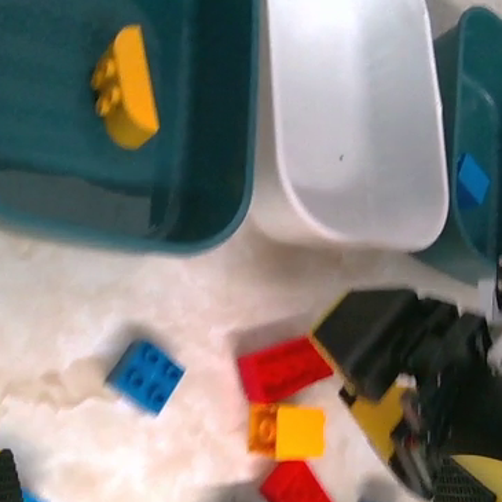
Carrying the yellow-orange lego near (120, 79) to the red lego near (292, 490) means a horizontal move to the right in the frame.
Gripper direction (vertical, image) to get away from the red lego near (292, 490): up.
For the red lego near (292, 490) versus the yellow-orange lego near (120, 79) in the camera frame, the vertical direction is down.
